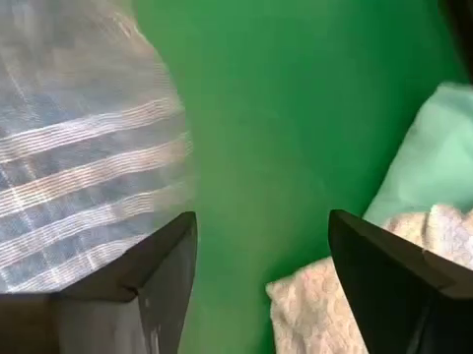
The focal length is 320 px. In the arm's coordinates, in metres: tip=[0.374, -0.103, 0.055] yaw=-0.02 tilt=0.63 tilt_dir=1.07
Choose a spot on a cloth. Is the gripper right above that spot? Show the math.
Cloth: at (12, 181)
Going straight down, the gripper lands at: (217, 234)
Error right in the image ~ -0.092 m
Error up in the image ~ 0.021 m
Image right, in the arm's axes = (cos(yaw), sin(yaw)) = (cos(-0.02), sin(-0.02)) = (1.000, -0.020)
Image up, in the arm's axes = (-sin(yaw), cos(yaw)) = (0.020, 1.000)
Move = error right * image right + error up * image up = -0.092 * (1.000, -0.020) + 0.021 * (0.020, 1.000) = (-0.092, 0.023) m
Goal = tip + move = (0.374, -0.103) + (-0.092, 0.023) = (0.282, -0.080) m
Distance to move = sqrt((-0.092)**2 + 0.023**2) = 0.095 m
Lined up (within 0.02 m)? 0.095 >= 0.02, so no
